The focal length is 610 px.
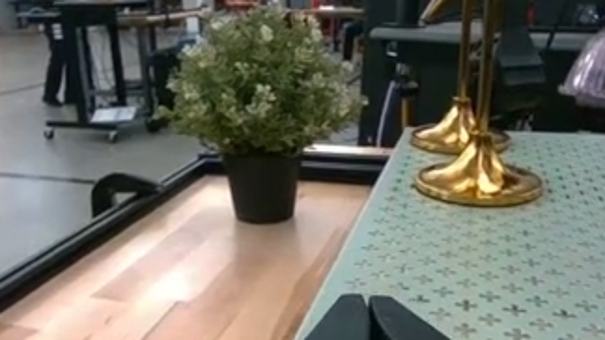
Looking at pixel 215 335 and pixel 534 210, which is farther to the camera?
pixel 215 335

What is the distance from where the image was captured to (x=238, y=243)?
0.564 meters

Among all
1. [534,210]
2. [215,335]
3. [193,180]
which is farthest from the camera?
[193,180]

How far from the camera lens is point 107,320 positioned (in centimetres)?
45.6

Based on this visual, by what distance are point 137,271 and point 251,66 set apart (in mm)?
213

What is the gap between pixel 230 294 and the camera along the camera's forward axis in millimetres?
486

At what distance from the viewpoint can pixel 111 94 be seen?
3.893m

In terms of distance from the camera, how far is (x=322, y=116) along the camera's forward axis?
591 mm

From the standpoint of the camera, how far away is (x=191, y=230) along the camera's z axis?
59.5cm

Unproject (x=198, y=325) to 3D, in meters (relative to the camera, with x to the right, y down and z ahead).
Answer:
(-0.077, 0.116, 0.445)

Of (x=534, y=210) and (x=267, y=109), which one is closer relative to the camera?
(x=534, y=210)

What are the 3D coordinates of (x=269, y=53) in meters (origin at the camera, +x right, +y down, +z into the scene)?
(-0.030, -0.106, 0.568)

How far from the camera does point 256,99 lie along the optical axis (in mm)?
567

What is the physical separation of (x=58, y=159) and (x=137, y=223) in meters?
2.860

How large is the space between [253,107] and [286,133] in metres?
0.042

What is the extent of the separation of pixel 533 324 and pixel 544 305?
0.012 m

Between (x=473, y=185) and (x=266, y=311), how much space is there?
0.719 feet

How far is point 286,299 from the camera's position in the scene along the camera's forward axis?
47.4 centimetres

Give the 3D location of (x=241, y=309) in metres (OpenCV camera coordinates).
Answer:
(-0.047, 0.108, 0.464)

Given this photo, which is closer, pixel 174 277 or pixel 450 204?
pixel 450 204

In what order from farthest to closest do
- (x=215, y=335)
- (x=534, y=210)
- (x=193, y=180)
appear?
(x=193, y=180) → (x=215, y=335) → (x=534, y=210)

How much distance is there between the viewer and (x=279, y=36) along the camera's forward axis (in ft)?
1.876

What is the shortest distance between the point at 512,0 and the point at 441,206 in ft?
1.367
